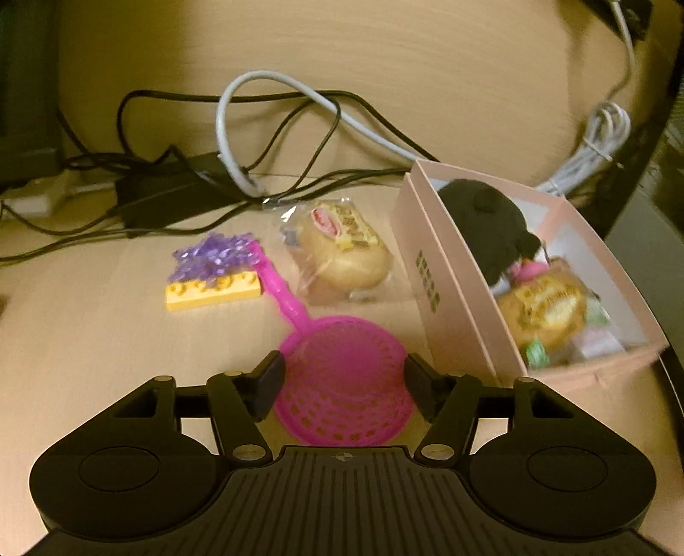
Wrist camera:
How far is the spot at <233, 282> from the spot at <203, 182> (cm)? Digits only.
9.6
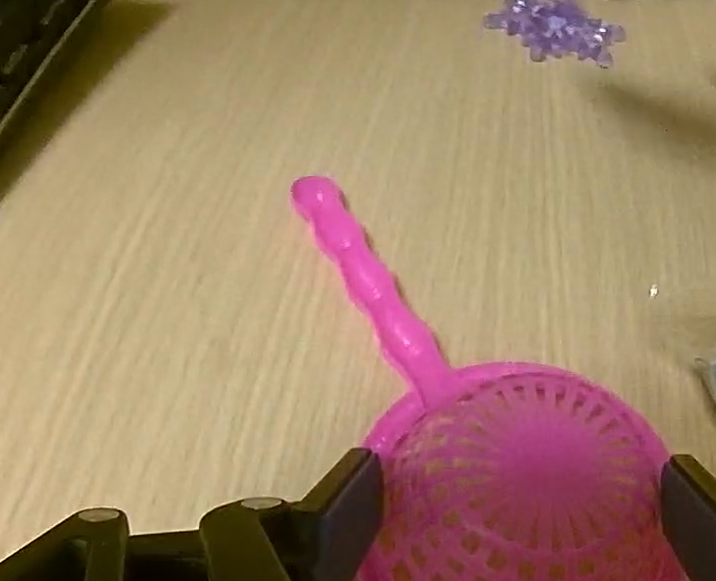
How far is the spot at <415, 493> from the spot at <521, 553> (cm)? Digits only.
2.5
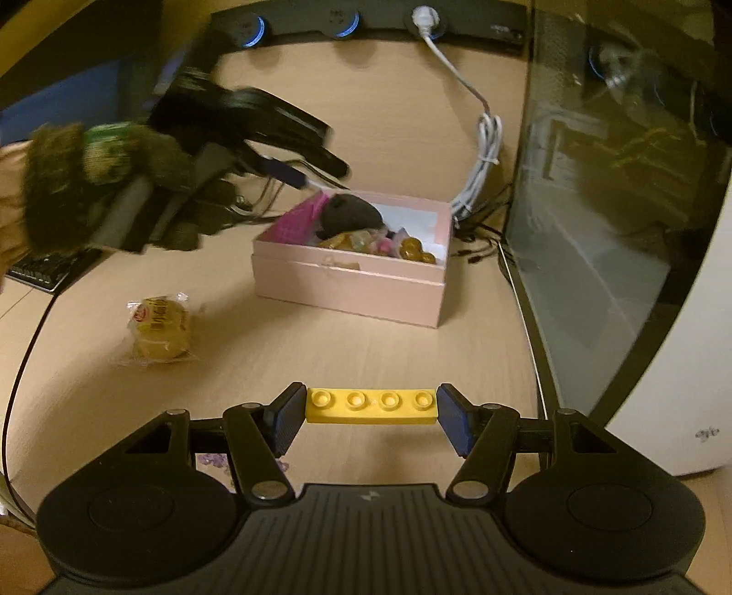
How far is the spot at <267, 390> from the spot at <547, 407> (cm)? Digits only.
20.7
